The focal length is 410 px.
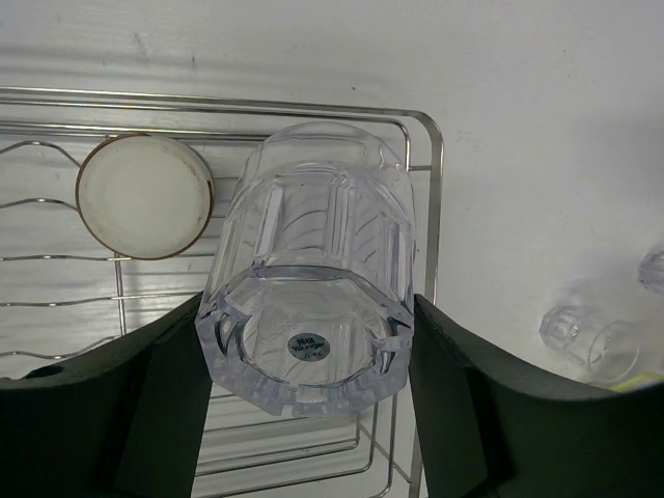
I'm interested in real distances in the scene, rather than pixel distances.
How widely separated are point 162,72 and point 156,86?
0.039 ft

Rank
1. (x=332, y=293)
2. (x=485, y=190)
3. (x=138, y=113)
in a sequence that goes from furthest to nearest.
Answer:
1. (x=485, y=190)
2. (x=138, y=113)
3. (x=332, y=293)

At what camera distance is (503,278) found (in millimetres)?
420

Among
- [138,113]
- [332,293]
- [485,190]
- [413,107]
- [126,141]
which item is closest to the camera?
[332,293]

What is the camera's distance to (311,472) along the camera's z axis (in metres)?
0.403

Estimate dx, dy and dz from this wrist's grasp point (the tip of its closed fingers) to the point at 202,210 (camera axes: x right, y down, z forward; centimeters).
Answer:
(-6.4, -4.0, 7.2)

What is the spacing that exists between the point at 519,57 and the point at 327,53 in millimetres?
187

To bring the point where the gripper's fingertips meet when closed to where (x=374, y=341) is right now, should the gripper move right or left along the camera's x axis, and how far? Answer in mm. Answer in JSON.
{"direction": "right", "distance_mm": 18}

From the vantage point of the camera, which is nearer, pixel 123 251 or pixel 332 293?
pixel 332 293

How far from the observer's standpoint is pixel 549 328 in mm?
449

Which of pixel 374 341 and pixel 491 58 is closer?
pixel 374 341

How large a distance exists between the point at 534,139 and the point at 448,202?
4.38 inches

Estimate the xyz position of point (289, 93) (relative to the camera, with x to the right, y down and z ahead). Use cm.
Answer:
(-3.3, -12.8, 32.9)

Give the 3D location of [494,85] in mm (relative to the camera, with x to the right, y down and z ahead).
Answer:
(153, -155, 376)

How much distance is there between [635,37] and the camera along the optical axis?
0.407 metres

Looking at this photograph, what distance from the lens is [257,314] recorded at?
0.112m

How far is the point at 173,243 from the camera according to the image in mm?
220

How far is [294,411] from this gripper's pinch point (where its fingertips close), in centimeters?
4.0

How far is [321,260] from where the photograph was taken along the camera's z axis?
0.355 ft

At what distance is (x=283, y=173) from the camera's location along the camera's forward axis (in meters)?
0.134

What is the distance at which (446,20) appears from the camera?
0.352m

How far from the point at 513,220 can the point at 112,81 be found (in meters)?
0.375

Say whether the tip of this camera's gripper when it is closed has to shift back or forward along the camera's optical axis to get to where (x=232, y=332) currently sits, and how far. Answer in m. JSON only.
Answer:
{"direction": "back", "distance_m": 0.035}

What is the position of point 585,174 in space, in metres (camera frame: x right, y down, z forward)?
(0.269, -0.081, 0.423)

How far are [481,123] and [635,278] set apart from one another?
27.8 centimetres

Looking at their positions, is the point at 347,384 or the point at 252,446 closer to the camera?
the point at 347,384

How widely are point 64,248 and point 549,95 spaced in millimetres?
452
